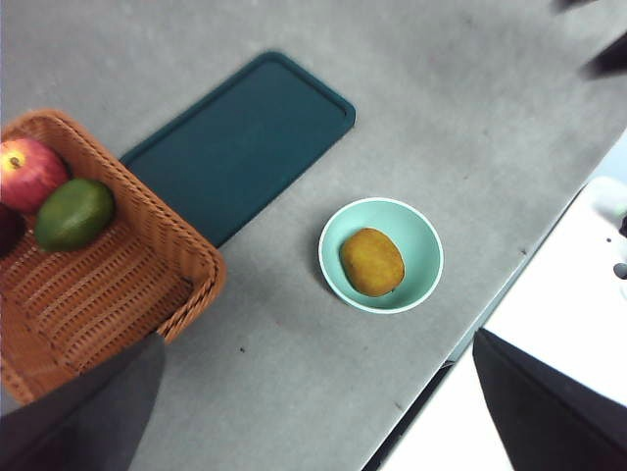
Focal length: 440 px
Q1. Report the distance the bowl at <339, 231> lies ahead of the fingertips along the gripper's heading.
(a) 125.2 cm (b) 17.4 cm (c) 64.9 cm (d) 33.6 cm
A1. (d) 33.6 cm

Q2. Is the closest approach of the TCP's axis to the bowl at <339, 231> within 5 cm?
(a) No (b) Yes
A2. (a) No

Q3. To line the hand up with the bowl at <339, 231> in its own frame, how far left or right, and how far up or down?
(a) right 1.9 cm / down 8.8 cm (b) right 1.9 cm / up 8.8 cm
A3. (a) right 1.9 cm / down 8.8 cm

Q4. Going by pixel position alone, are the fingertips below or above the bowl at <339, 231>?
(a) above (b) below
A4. (b) below

